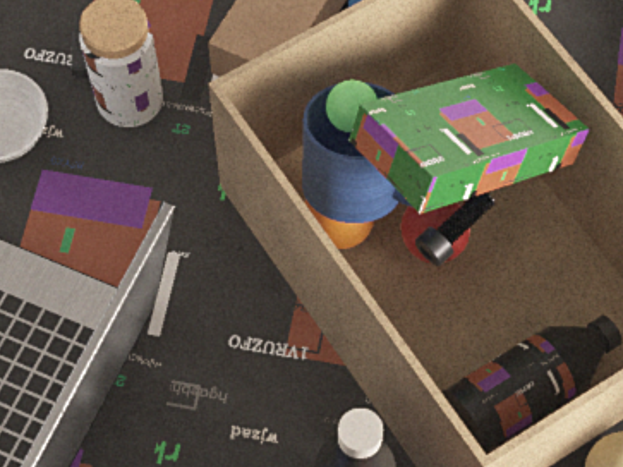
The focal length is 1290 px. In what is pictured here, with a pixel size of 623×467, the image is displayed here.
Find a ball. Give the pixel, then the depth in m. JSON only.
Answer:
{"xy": [347, 103], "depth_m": 1.064}

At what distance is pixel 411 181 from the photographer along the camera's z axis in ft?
3.221

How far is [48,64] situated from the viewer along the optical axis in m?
1.262

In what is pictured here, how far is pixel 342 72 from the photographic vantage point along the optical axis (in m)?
1.153

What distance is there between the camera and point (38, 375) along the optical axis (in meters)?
1.105

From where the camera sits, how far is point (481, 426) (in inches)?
40.82

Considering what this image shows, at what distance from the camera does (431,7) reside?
1153 mm
